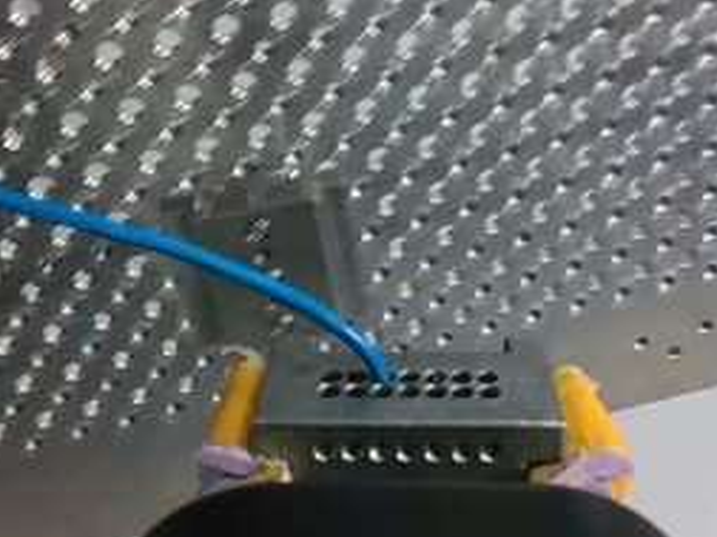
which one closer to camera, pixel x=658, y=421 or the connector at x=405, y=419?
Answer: The connector at x=405, y=419.
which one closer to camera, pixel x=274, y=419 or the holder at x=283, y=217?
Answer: Pixel x=274, y=419.
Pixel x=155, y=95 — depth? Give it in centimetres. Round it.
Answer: 30 cm.
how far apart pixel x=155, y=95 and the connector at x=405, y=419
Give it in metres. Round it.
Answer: 0.21 m.
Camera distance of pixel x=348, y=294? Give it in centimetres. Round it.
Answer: 35 cm.
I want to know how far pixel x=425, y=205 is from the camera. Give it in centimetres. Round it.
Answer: 33 cm.
